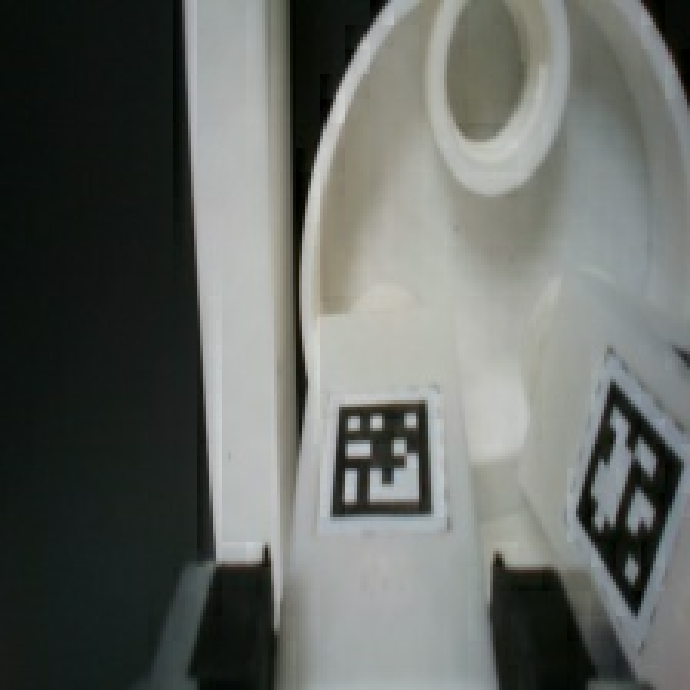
Please report the distance between the lens and the surface at <112, 158>.
(A) 42 mm (B) 157 mm (C) 303 mm (D) 81 mm
B

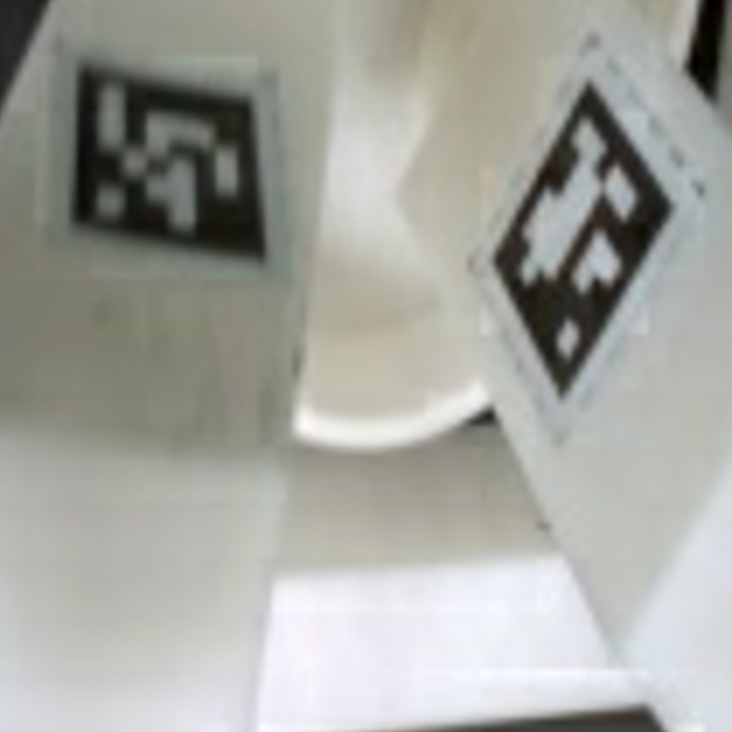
Please report the distance between the lens and the surface at <184, 205>.
(A) 115 mm (B) 75 mm
A

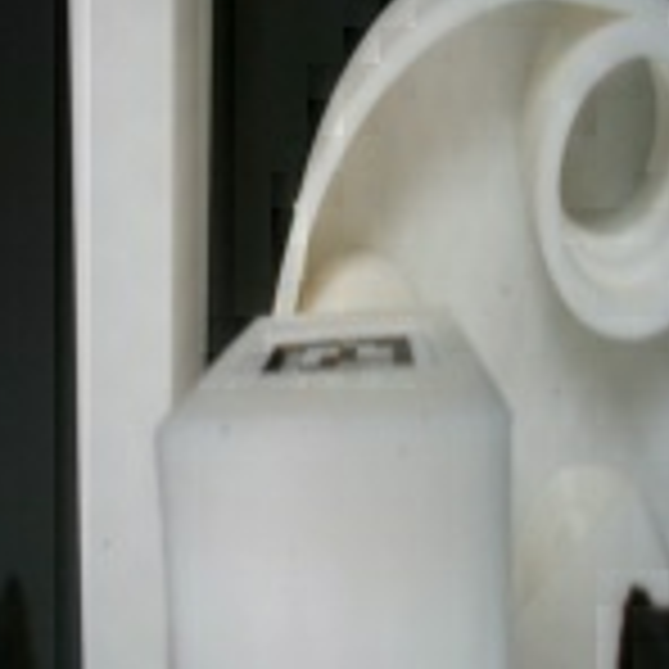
Please report the distance between the lens and the surface at <51, 350>.
(A) 178 mm (B) 314 mm
A

